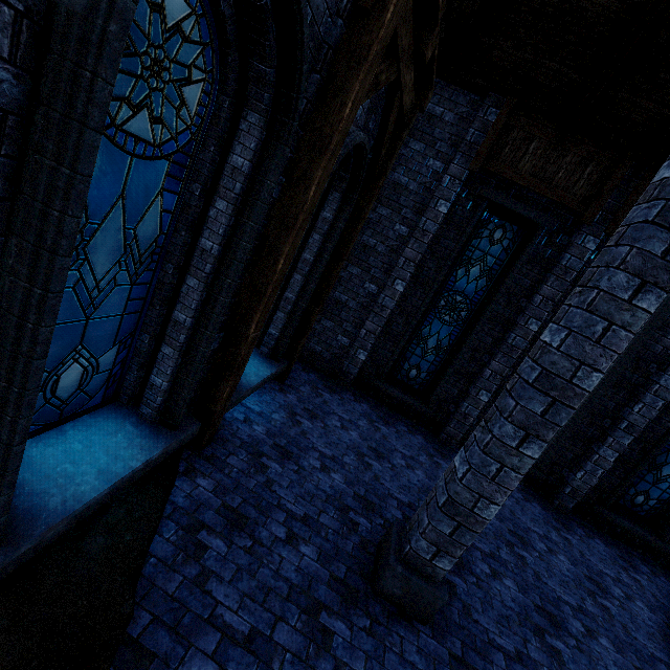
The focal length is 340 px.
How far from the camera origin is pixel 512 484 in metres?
3.35

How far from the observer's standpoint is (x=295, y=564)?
376cm

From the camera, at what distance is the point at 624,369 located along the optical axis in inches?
286

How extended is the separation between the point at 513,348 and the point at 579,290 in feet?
15.7

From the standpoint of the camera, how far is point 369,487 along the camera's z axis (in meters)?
5.55

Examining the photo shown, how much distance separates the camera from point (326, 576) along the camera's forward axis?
3805 mm

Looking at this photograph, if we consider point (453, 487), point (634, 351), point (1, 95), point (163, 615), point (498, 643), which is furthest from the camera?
point (634, 351)

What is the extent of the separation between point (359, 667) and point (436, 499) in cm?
167

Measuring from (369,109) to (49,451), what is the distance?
570 centimetres

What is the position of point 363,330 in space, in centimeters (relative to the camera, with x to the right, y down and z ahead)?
(71, -12, 831)

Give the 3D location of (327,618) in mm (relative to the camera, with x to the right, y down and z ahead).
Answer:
(-80, 2879, 3406)

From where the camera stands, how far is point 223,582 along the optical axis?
10.7ft

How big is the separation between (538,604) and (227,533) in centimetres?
471

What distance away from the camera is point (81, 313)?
2.72 meters

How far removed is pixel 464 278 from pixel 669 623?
742 centimetres

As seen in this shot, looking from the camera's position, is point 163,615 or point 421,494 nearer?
point 163,615

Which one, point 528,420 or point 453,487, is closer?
point 528,420

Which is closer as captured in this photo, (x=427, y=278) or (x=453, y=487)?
(x=453, y=487)

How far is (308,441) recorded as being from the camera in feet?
19.4

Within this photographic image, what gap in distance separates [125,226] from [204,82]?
1.31 metres

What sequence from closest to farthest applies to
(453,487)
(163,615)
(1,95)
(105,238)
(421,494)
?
(1,95)
(105,238)
(163,615)
(453,487)
(421,494)

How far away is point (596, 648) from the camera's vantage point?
15.4ft

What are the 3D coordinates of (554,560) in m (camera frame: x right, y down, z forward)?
(4.00, 4.12, 6.11)
